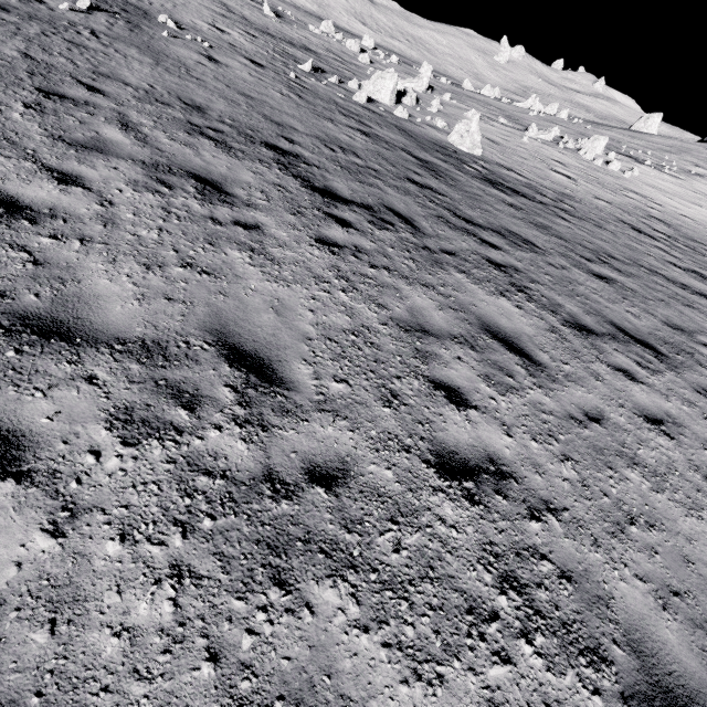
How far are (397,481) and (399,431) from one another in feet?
1.81

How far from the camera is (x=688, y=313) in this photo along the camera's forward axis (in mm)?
10133

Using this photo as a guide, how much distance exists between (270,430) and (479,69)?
3953 inches

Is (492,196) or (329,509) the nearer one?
(329,509)

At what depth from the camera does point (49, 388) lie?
2740mm

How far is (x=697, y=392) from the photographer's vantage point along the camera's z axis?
6.72 metres

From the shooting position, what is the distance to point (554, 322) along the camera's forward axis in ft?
22.2

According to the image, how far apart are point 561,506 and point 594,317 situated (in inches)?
219

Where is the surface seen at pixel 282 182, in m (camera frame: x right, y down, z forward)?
(-1.42, -3.41, 7.05)

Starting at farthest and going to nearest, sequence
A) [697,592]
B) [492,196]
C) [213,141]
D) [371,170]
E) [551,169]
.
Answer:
[551,169] > [492,196] > [371,170] > [213,141] > [697,592]

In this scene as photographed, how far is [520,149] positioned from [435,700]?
26.2 metres

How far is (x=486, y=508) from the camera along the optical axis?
3.31m

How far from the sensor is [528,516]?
341cm

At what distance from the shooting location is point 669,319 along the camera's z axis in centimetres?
920

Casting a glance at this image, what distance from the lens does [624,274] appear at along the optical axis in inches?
424

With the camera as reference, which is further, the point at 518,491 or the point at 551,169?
the point at 551,169

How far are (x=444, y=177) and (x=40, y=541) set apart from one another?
1307cm

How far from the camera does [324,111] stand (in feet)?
42.2

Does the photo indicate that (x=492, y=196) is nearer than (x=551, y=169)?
Yes

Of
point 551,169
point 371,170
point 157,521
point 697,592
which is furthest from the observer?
point 551,169

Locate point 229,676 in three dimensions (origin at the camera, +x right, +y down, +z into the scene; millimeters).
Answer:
(-692, 1800, 1970)

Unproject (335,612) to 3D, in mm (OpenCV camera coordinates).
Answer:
(-121, 1718, 2344)

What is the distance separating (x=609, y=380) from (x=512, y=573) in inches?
172
